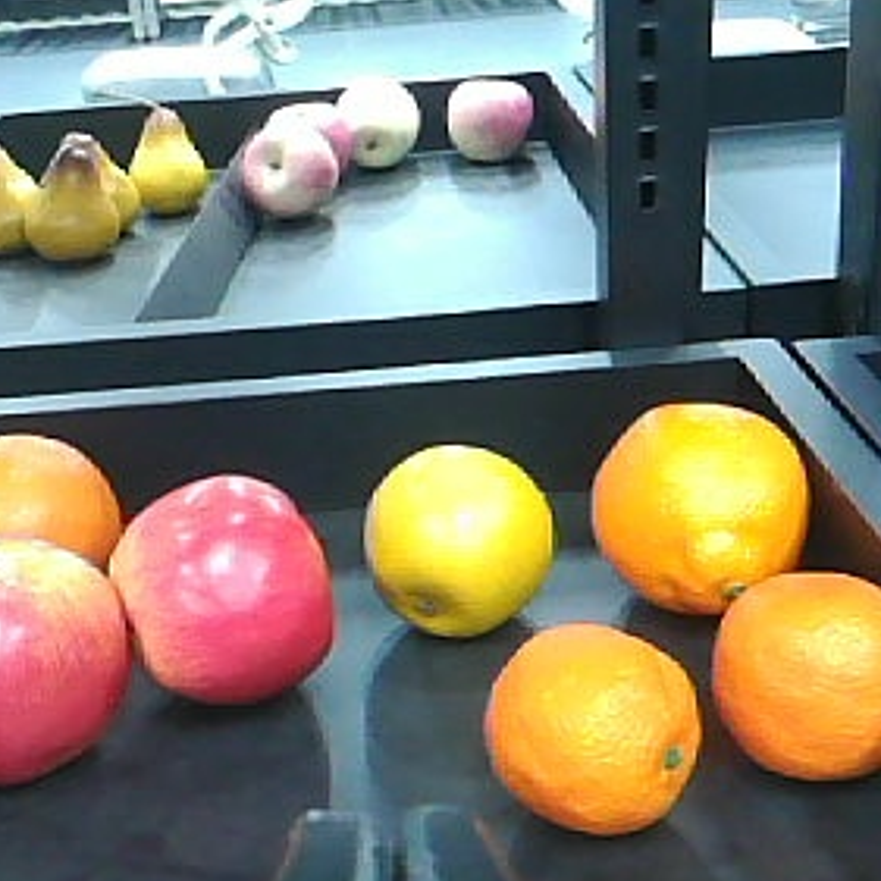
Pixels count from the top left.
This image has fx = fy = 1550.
Tell me the width of the lemon near [456, 528] in the real world. Give it in millimetres. 81
What's the camera depth reading for the apple near [1, 638]? Give it in millimetres. 578
Let me know the depth of the lemon near [456, 528]. Give it in millimetres. 654
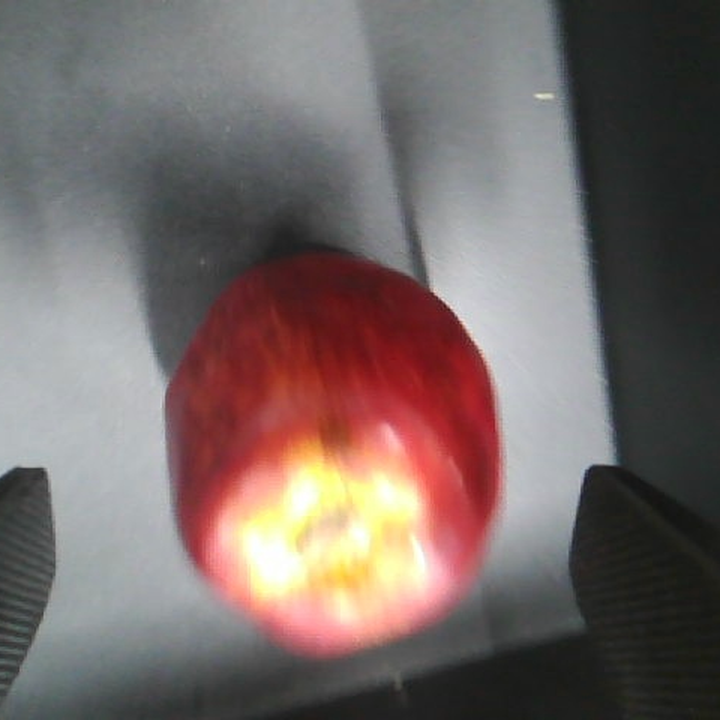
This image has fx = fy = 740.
Tell me the width of the apple in the real world. Give it in millimetres. 64
What's the camera depth reading for the apple? Give it in millimetres. 130
